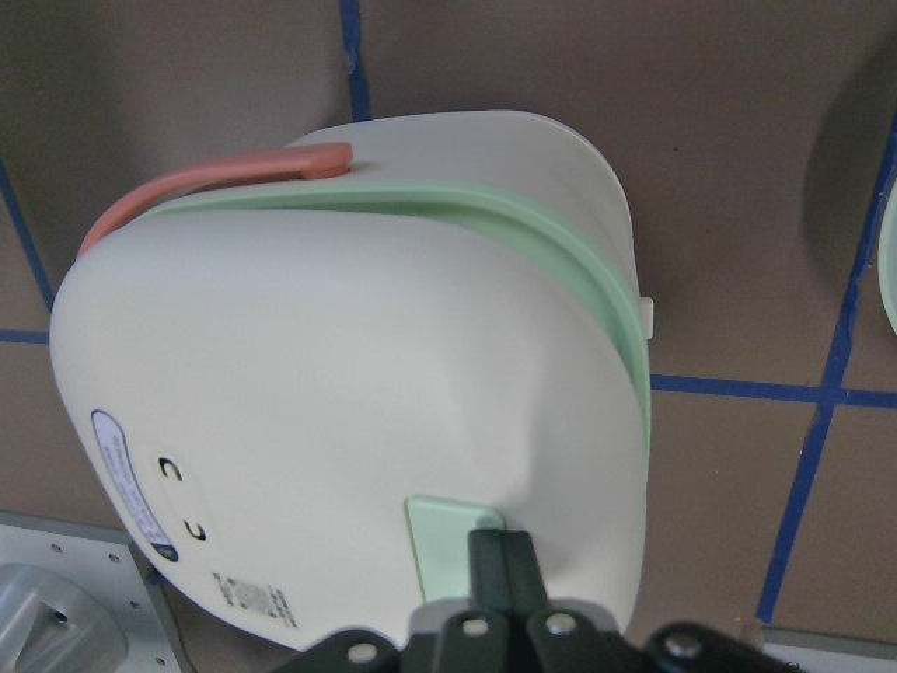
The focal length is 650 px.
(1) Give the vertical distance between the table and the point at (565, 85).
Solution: ~0.0 cm
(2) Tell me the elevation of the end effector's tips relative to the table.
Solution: ~20.9 cm
